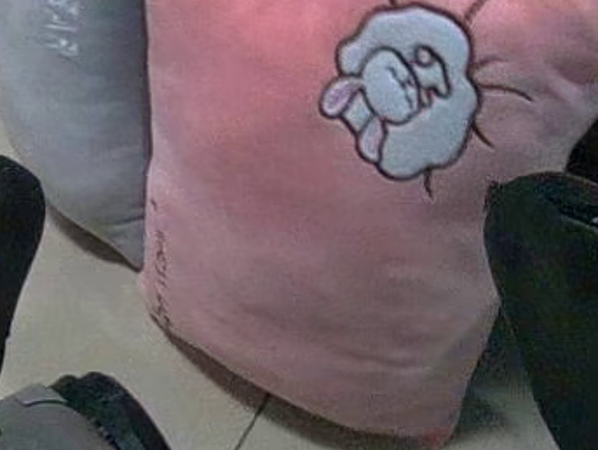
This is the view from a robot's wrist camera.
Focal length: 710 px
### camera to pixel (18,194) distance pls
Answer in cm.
about 8.8 cm

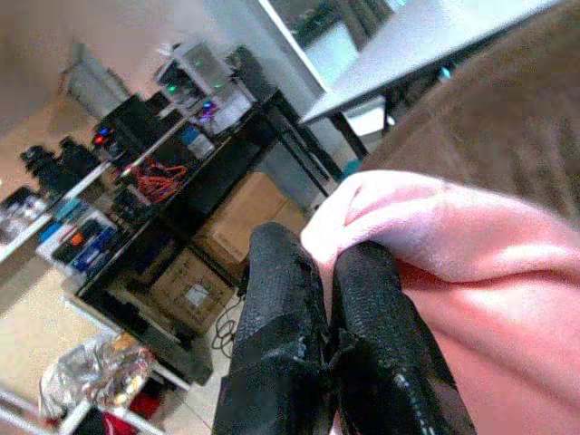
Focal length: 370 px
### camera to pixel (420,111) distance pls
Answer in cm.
about 55.2 cm

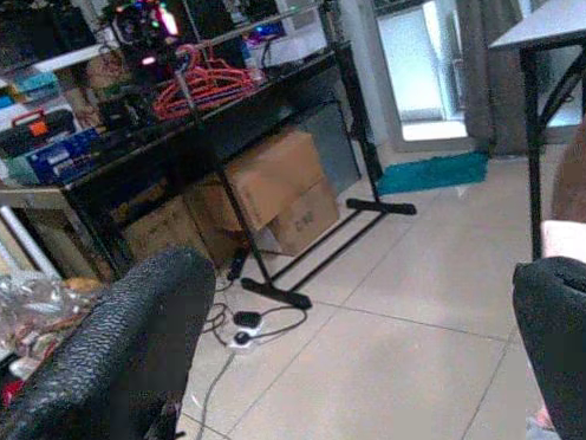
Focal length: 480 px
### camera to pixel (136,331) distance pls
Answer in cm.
about 7.0 cm

